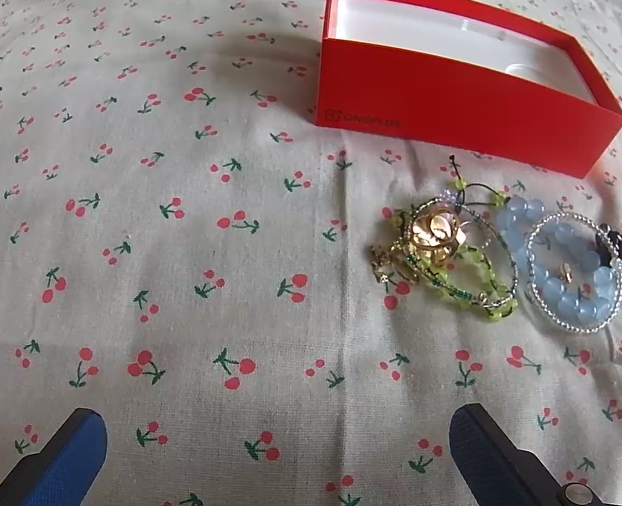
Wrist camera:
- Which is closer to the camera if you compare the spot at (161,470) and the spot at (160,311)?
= spot at (161,470)
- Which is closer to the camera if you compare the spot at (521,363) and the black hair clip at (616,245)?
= spot at (521,363)
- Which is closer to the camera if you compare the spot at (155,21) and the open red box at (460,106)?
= open red box at (460,106)
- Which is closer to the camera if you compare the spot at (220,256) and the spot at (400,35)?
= spot at (220,256)
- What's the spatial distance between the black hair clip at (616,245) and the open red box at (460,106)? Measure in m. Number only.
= 0.115
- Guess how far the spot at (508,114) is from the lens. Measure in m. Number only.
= 0.189
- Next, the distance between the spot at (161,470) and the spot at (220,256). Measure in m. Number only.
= 0.092
